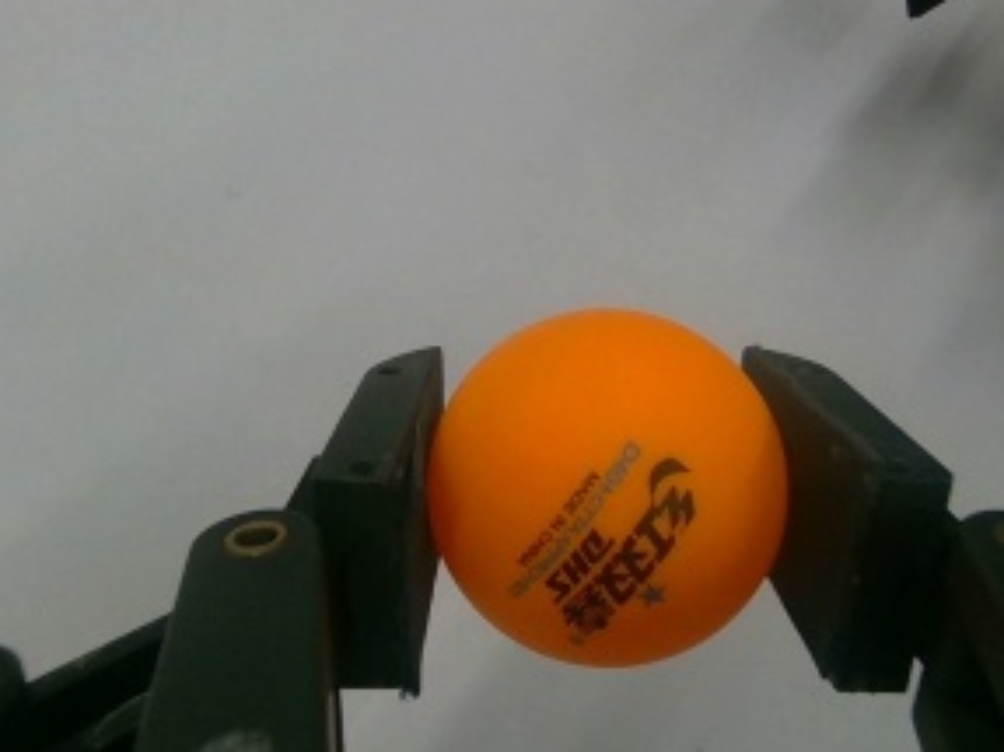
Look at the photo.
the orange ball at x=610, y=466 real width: 4 centimetres
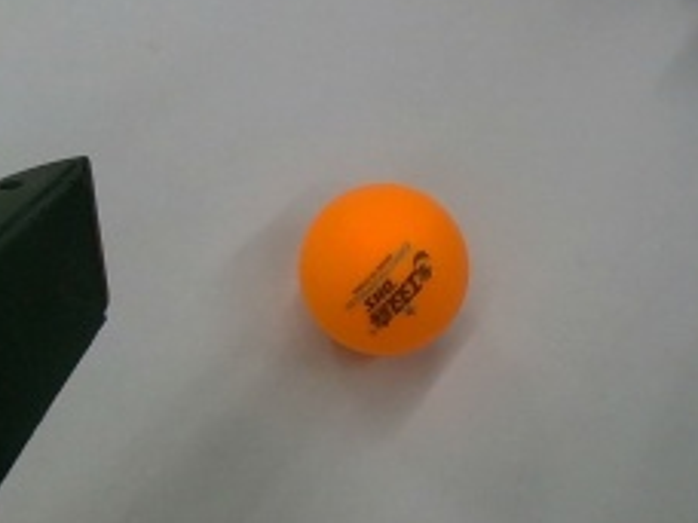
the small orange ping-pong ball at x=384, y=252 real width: 4 centimetres
